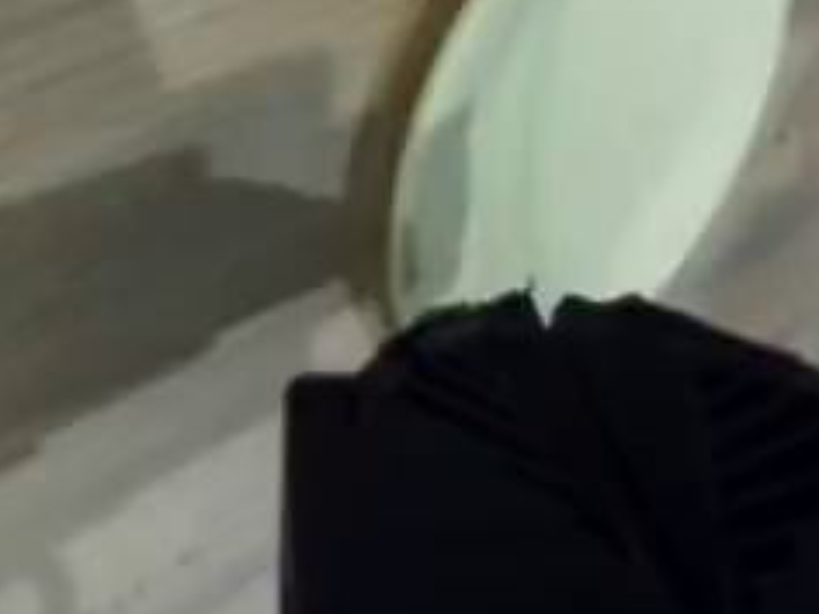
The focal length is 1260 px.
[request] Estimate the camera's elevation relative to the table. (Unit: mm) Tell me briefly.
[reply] The camera is 131 mm above the table.
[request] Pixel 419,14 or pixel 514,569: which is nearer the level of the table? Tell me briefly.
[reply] The one that's lower is pixel 419,14.
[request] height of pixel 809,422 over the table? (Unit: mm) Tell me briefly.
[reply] Pixel 809,422 is 91 mm above the table.
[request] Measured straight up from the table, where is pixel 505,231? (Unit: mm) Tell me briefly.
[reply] Relative to the table, the height of pixel 505,231 is 0 mm.
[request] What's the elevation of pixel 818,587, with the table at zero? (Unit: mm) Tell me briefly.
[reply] Measured up from the table, pixel 818,587 is at 104 mm.
